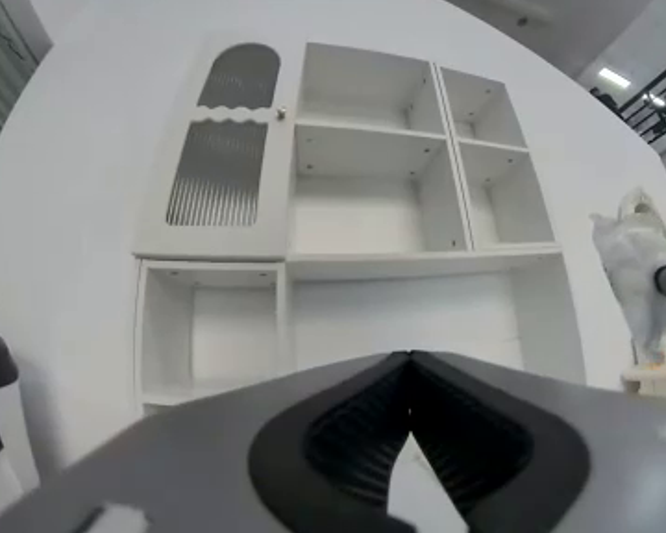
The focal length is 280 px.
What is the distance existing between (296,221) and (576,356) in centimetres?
84.9

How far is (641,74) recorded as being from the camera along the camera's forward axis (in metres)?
2.661

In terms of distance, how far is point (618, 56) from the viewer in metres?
2.624

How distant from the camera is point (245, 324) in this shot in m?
0.754

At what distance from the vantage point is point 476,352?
0.758m

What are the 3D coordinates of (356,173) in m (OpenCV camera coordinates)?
(0.062, -0.280, 0.811)

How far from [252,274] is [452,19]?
1.723m

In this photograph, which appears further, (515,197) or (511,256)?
(515,197)

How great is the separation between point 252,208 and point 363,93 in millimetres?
622

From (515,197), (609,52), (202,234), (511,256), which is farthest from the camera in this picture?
(609,52)

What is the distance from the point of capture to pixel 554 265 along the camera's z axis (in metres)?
0.603

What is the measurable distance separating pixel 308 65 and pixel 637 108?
5508 millimetres

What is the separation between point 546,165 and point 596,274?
1.759ft

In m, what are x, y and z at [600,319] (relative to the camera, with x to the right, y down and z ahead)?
(1.030, 0.263, 0.794)

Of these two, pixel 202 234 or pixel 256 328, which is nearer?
pixel 202 234

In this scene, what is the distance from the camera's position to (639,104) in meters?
2.261

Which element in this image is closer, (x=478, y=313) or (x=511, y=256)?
(x=511, y=256)

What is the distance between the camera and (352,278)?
2.452 ft

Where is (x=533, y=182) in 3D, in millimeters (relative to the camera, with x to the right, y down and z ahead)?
(569, -233, 637)

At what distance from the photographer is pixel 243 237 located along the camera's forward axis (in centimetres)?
52.6

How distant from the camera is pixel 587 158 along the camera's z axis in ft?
3.213

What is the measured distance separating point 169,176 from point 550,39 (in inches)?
259.59

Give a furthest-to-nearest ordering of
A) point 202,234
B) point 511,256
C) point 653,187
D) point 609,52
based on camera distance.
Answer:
point 609,52 > point 653,187 > point 511,256 > point 202,234
